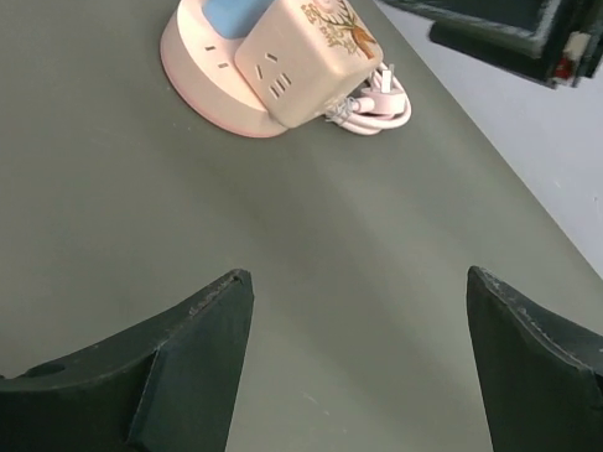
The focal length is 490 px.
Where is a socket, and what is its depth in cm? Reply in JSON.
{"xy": [197, 58], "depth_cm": 27.2}
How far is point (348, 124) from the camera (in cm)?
36.9
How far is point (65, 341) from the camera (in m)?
0.197
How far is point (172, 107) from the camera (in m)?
0.282
